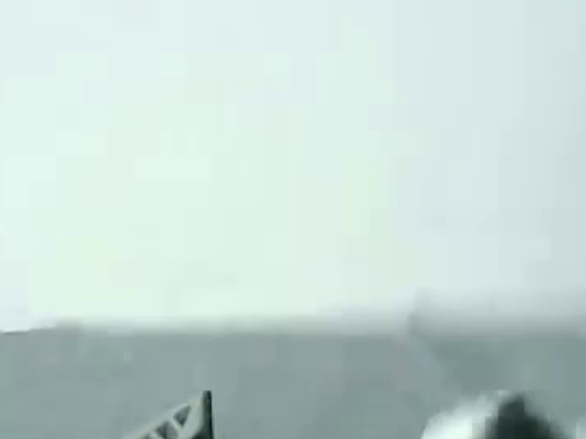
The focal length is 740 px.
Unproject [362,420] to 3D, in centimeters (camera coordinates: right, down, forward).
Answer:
(3.5, 10.1, 36.7)

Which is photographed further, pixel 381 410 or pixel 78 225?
pixel 78 225

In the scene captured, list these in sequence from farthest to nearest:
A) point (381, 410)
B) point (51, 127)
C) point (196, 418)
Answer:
point (51, 127) → point (381, 410) → point (196, 418)

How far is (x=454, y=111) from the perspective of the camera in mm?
507

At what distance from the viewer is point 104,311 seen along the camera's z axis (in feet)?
1.886

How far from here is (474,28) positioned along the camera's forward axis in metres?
0.487

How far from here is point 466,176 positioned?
523mm

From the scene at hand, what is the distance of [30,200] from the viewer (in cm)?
54.2

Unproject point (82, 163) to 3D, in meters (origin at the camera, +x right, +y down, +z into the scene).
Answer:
(-0.150, -0.040, 0.528)

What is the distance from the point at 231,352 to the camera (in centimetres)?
47.1

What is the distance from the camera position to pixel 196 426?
0.373 ft

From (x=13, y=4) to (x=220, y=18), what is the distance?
13.4cm

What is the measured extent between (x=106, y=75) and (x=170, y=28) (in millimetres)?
55

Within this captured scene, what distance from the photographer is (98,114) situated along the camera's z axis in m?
0.517

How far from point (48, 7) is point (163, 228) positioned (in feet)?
0.545

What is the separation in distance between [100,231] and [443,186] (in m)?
0.253

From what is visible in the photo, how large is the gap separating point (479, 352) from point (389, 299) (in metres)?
0.125

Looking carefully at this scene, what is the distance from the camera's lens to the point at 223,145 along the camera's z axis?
52.2cm

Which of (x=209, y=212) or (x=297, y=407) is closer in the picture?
(x=297, y=407)

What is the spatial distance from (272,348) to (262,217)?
0.110 metres

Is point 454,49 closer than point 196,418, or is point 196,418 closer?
point 196,418

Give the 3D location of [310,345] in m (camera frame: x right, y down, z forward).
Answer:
(0.011, 0.080, 0.464)

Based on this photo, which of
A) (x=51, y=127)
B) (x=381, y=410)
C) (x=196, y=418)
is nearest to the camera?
(x=196, y=418)
